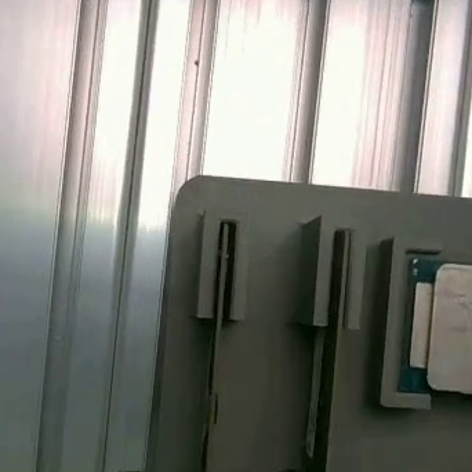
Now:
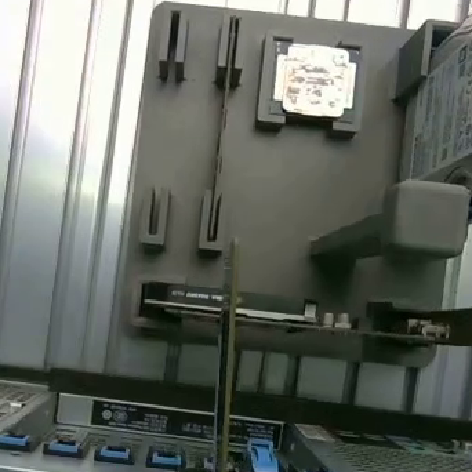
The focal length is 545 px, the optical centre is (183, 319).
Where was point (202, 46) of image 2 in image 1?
[267, 252]
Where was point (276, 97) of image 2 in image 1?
[415, 361]
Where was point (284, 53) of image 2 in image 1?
[428, 280]
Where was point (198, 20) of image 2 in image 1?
[260, 208]
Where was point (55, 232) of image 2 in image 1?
out of view
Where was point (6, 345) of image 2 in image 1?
out of view
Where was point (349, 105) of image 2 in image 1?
out of view
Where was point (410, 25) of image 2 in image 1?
out of view
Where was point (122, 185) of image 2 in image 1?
out of view
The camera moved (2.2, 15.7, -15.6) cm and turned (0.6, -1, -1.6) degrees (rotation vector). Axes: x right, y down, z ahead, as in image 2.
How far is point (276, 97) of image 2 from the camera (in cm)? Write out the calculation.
Match in image 1: (415, 361)
Lens distortion: small
Without the rotation = (415, 361) rotated by (-0.6, 1, 1.6) degrees = (425, 374)
Shift in y = 374 − 97 = 277 px
Pixels from centre = 374 − 319 = 55 px
Depth = (focal length × move down − pixels from centre × move ahead) ÷ shift = (545 × 15.7 − 55 × (-15.6)) ÷ 277 = (8556.5 − (-858)) ÷ 277 = 9414.5 ÷ 277 = 34.0 cm
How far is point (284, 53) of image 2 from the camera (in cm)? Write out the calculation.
Match in image 1: (428, 280)
Lens distortion: small
Without the rotation = (428, 280) rotated by (-0.6, 1, 1.6) degrees = (440, 292)
Shift in y = 292 − 53 = 239 px
Pixels from centre = 292 − 319 = -27 px
Depth = (focal length × move down − pixels from centre × move ahead) ÷ shift = (545 × 15.7 − (-27) × (-15.6)) ÷ 239 = (8556.5 − 421.2) ÷ 239 = 8135.3 ÷ 239 = 34.0 cm
